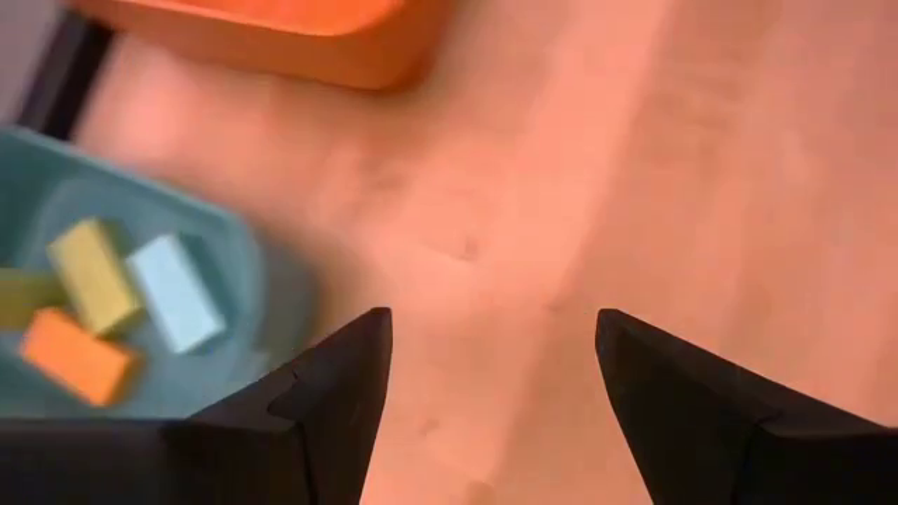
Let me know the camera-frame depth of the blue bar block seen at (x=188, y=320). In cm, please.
Somewhere near 23.1 cm.

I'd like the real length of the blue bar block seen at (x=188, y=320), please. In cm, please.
Looks like 6.1 cm.

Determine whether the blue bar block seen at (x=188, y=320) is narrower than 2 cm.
nope

